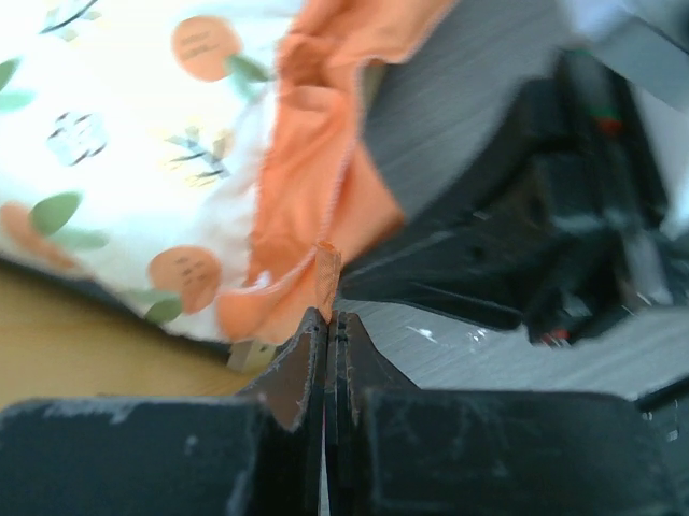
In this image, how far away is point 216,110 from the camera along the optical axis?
22.0 cm

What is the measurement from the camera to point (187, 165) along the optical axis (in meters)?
0.216

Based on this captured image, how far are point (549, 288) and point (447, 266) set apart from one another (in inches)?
1.35

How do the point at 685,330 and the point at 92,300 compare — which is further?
the point at 685,330

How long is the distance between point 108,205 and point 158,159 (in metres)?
0.031

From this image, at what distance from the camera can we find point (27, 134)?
208 mm

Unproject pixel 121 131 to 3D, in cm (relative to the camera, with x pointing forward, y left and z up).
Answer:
(21.0, 10.2, 5.8)

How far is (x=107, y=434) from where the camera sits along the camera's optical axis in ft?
0.105

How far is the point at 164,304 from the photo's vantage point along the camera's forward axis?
231 millimetres

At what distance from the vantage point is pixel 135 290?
227mm

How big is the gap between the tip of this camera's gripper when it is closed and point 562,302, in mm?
77

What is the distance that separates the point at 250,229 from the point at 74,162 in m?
0.085

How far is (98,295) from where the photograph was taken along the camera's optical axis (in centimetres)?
27.1

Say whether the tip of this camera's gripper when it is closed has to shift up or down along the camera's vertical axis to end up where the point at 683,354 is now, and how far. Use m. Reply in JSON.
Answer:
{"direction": "down", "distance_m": 0.047}

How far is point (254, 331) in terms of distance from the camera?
228 mm

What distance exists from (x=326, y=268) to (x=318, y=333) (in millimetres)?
94

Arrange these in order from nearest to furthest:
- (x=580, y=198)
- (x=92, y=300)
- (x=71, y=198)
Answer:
(x=580, y=198) < (x=71, y=198) < (x=92, y=300)

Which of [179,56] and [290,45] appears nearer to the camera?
[179,56]

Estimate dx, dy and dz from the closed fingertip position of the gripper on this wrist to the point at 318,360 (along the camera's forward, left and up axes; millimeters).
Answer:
(-52, 2, -3)

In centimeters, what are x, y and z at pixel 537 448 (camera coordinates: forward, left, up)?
(3.2, -1.3, -1.3)

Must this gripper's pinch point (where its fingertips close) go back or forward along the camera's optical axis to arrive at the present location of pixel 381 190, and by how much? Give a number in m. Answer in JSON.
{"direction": "forward", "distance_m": 0.063}

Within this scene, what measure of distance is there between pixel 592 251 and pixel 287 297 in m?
0.136

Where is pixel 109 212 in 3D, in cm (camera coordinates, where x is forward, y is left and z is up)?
(21.2, 10.8, 2.1)

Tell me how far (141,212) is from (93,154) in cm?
3.3

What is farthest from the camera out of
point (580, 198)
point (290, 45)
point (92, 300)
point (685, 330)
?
point (685, 330)

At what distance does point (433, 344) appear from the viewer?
1.100 ft

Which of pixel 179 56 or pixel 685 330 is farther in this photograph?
pixel 685 330
